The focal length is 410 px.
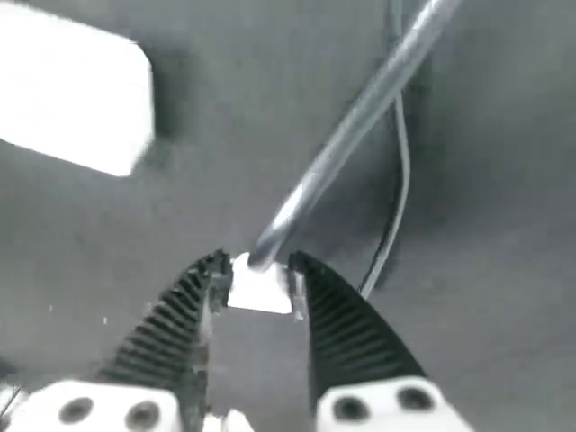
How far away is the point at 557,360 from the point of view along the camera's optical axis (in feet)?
0.572

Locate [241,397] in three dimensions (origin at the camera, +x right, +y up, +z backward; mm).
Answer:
(-25, -111, -244)

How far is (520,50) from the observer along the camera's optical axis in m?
0.094

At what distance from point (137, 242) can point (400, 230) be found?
0.332 ft

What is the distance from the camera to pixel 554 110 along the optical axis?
0.102m

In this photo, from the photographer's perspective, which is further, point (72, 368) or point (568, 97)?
point (72, 368)

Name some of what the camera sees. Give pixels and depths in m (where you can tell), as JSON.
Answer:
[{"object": "small white plug", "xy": [259, 291], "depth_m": 0.127}, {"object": "blurred white block", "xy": [76, 100]}]

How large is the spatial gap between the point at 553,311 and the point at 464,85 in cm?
10.2

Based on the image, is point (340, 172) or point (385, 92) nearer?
point (385, 92)

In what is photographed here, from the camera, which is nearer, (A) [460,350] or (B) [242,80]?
(B) [242,80]

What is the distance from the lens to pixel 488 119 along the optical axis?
0.348ft

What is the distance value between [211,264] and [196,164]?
3.3 cm

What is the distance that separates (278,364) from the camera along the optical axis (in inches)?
8.31

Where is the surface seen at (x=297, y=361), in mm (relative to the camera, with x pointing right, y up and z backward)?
(7, -76, -206)

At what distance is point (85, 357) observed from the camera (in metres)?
0.240

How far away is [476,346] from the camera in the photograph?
0.175 meters

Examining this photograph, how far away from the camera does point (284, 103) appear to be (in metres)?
0.112

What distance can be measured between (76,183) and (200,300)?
0.075m
